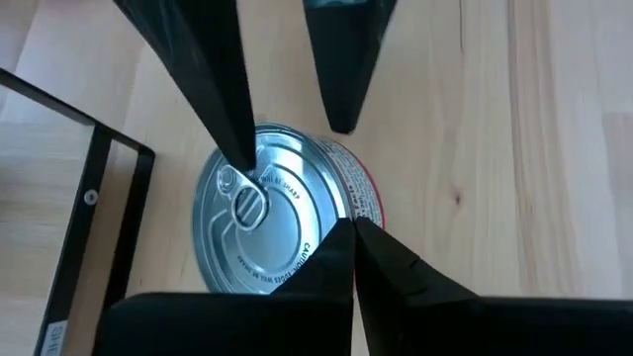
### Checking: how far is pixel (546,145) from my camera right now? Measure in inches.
approximately 7 in

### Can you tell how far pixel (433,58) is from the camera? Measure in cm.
approximately 19 cm

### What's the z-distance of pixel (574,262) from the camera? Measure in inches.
approximately 6 in

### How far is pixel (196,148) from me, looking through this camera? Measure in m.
approximately 0.19 m

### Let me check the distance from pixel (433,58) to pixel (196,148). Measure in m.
approximately 0.15 m

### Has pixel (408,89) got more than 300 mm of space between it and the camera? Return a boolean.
false

